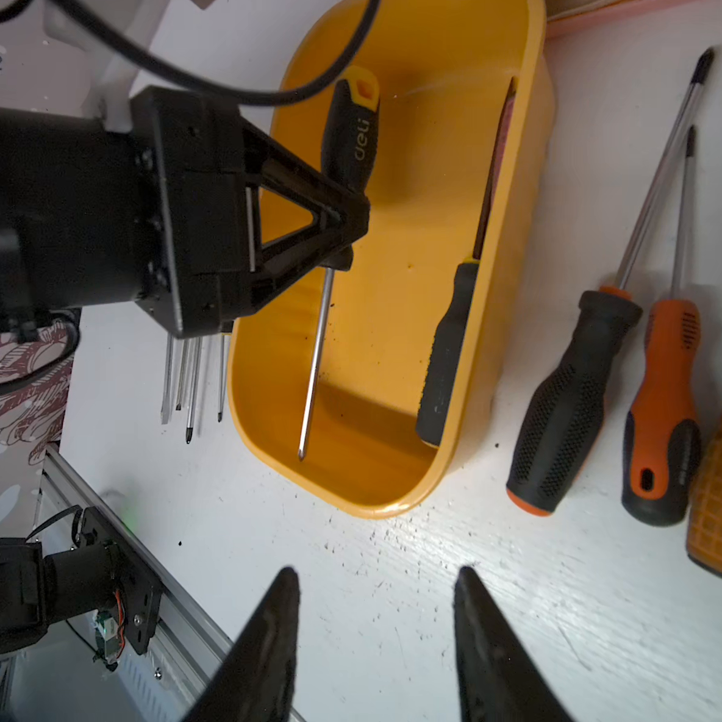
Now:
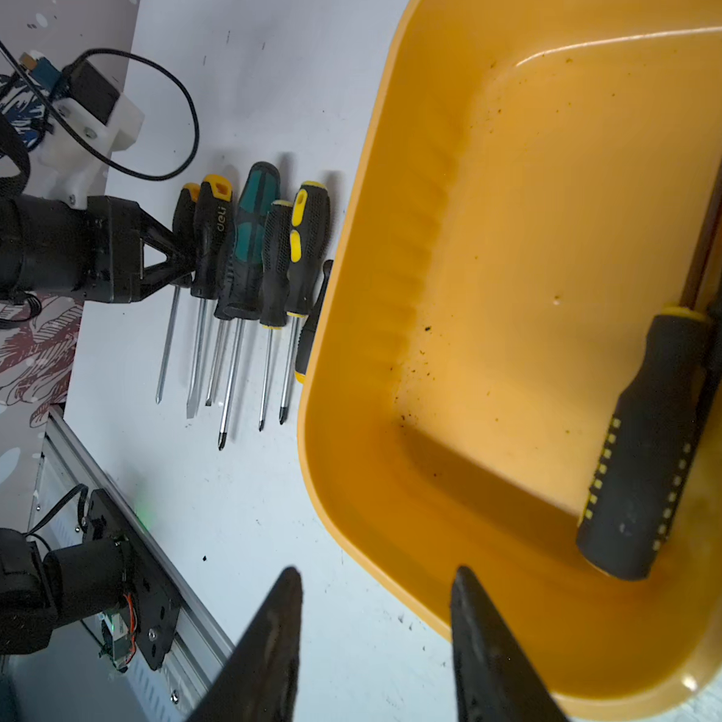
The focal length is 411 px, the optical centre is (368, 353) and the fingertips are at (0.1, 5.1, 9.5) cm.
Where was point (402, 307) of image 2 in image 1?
[310, 289]
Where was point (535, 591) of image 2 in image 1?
[401, 479]
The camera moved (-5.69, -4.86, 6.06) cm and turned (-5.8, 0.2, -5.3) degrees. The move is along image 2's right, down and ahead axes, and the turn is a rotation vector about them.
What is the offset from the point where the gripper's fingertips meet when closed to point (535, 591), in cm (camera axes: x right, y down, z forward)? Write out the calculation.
Same point in image 1: (401, 479)
Lens distortion: small
Corrected for the turn = (401, 479) rotated by (5.8, -0.2, 5.3) degrees = (389, 437)
Parallax in y = 437 - 591 = -154 px
Pixels from centre = 437 - 353 = 84 px
Depth = (focal length · move down - pixels from centre · move ahead) / parallax = (411 · (-4.86) - 84 · 6.06) / (-154) = (-1997.46 - 509.04) / (-154) = -2506.5 / (-154) = 16.3 cm
Right of the camera ≈ 6.6 cm
Down from the camera ≈ 8.8 cm
Offset = (right, down, depth) - fingertips = (6.6, 8.8, 16.3) - (0.1, 5.1, 9.5) = (6.5, 3.7, 6.8) cm
Would closing now pinch that exact spot? no
